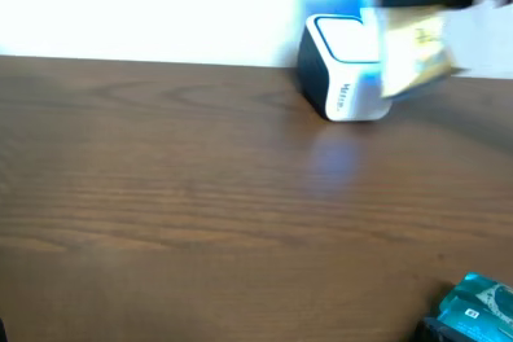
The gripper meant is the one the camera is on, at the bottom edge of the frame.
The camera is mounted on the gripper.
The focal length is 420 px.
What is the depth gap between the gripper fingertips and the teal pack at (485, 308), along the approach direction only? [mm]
Around 93mm to go.
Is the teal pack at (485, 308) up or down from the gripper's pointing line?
It's down.
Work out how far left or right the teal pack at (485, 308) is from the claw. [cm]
Best guess: 14.3cm right.
